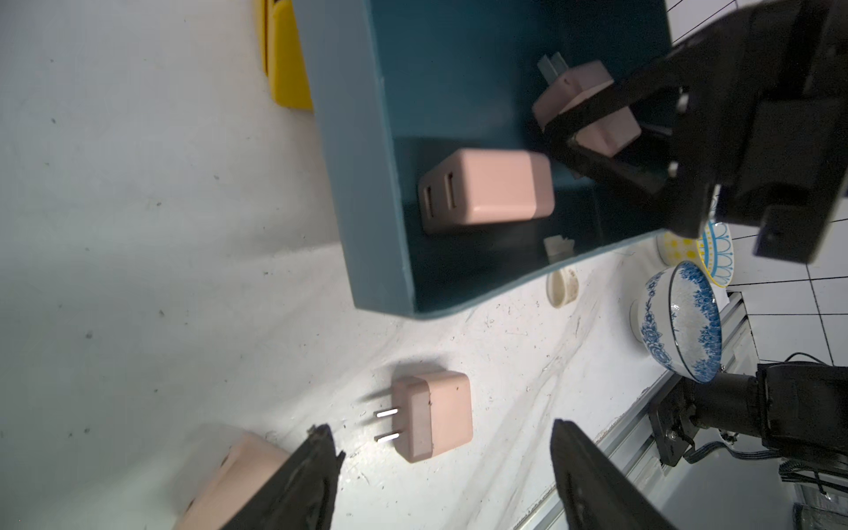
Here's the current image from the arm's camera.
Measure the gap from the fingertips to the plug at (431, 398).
8.6 cm.
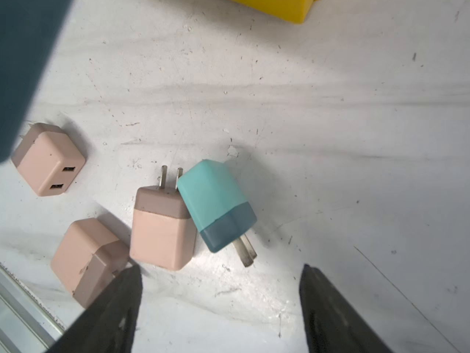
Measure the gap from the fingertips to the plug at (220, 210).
4.6 cm.
